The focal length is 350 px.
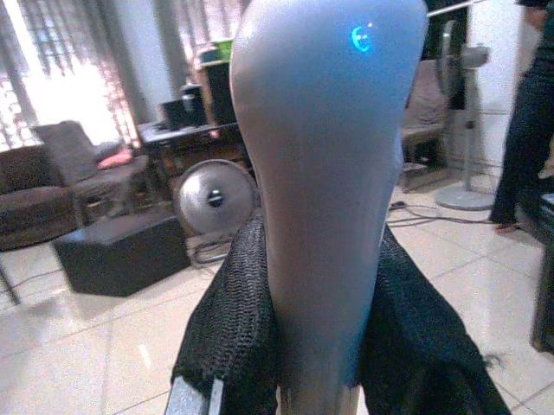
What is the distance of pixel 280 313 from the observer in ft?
0.21

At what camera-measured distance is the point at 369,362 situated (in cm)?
6.7

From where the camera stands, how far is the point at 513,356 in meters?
0.97

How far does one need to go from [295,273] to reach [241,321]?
0.038 ft

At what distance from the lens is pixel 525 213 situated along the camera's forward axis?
963 mm

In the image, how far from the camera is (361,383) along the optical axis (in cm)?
7.5

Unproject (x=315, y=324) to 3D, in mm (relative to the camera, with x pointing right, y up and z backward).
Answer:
(6, -20, -61)

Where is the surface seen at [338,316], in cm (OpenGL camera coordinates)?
(1.0, -1.8, -6.0)

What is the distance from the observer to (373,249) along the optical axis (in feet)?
0.19

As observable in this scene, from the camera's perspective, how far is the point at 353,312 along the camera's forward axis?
6.0cm

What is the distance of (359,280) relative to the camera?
0.06m

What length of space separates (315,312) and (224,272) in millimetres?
21

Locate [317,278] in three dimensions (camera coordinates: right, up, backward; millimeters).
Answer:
(6, -12, -58)

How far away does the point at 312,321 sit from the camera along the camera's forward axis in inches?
2.41
